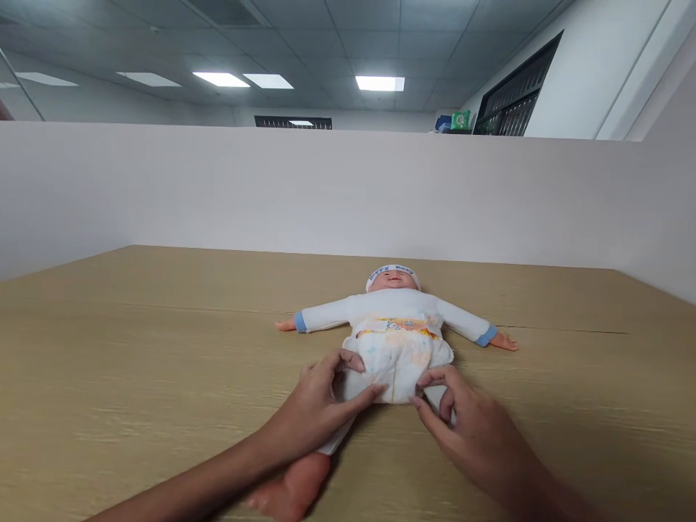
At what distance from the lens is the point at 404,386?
29.5 centimetres

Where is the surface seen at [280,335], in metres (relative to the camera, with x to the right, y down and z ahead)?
(-0.132, 0.199, 0.486)

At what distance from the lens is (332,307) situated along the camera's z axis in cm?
47.1

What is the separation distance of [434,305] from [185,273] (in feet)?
3.445

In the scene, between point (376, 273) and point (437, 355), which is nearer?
point (437, 355)

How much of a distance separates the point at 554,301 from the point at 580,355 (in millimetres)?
255

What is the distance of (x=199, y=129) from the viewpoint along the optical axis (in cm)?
76.4

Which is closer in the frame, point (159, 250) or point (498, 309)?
point (498, 309)

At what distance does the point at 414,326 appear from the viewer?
0.350m

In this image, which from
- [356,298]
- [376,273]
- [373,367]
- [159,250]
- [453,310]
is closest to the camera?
[373,367]

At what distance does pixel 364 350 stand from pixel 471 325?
22.5 centimetres

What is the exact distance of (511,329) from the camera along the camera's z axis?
0.488 metres

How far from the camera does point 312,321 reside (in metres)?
0.464

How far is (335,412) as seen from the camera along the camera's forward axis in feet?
0.823

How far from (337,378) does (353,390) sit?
0.029 meters

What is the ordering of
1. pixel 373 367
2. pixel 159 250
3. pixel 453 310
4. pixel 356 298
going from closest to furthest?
pixel 373 367, pixel 453 310, pixel 356 298, pixel 159 250

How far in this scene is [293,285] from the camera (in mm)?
996

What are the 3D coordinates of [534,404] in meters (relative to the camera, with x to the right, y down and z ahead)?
(0.271, 0.277, 0.309)

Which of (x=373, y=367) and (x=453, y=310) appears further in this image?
(x=453, y=310)

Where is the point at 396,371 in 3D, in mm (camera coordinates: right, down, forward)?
(66, 198, 308)

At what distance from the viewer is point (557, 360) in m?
0.377

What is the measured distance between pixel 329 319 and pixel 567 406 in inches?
15.92

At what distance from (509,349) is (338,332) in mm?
324
